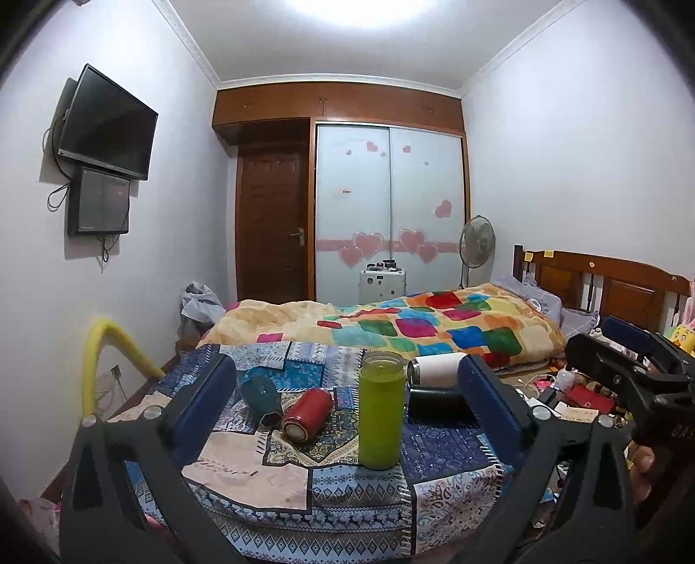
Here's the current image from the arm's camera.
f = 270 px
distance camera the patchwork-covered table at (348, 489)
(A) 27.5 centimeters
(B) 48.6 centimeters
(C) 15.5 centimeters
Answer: A
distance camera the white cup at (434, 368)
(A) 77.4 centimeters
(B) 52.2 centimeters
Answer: B
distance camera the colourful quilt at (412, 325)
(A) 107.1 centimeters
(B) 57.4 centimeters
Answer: A
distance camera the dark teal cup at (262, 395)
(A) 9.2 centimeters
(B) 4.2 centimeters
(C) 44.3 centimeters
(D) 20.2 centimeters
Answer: C
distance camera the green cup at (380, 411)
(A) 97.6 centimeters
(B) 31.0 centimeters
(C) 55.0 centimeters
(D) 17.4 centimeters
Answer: B
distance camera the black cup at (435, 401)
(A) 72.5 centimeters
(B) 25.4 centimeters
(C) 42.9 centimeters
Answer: C
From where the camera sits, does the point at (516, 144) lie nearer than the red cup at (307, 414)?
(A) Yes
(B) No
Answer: B
